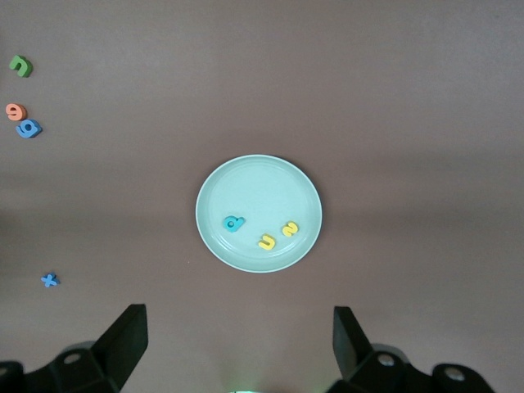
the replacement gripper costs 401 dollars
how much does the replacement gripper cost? it costs 401 dollars.
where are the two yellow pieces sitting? on the plate
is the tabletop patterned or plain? plain, no pattern
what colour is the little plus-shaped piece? blue
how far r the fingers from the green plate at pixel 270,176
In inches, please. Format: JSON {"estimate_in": 14}
